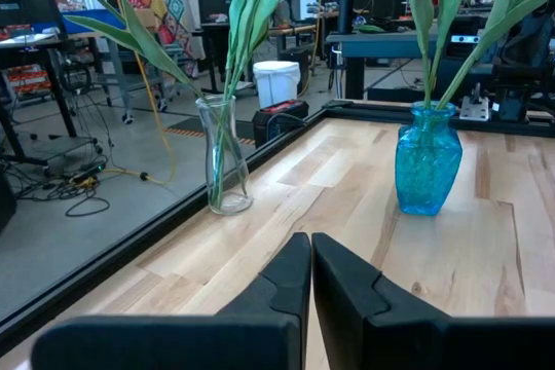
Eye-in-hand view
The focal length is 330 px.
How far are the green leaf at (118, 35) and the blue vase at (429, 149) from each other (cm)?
32.2cm
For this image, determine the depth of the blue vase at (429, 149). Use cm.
35.8cm
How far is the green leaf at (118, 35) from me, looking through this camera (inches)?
11.2in
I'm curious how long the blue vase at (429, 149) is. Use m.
0.121m
